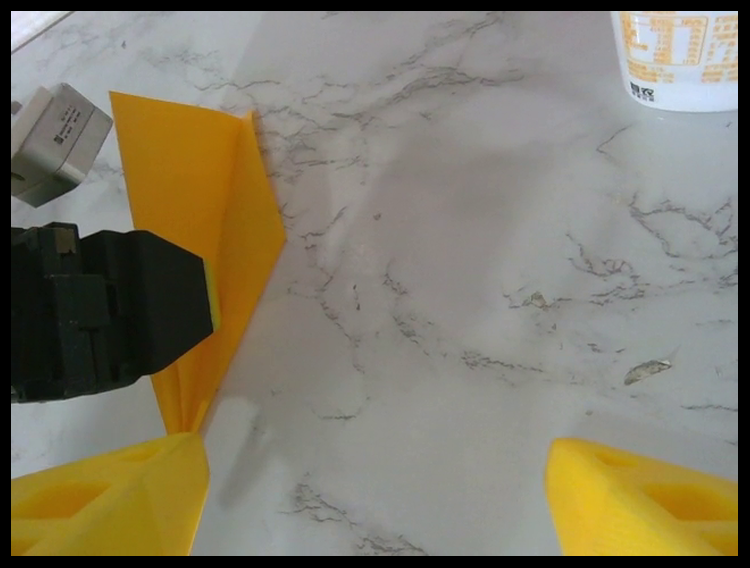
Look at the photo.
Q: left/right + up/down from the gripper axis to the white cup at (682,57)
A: right: 3.6 inches and up: 3.1 inches
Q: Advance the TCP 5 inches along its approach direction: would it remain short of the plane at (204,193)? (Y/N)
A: Y
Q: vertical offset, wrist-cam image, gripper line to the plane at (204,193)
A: up: 0.6 inches
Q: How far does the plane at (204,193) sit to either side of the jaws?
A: left: 3.9 inches
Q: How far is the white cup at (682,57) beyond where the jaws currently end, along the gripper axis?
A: roughly 3.3 inches
